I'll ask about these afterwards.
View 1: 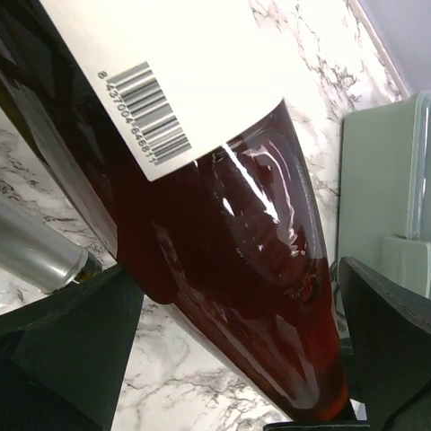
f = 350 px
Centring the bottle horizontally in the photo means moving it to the right.
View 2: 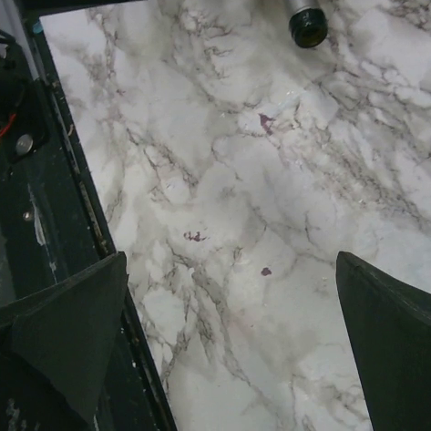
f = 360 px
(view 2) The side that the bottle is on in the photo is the right.
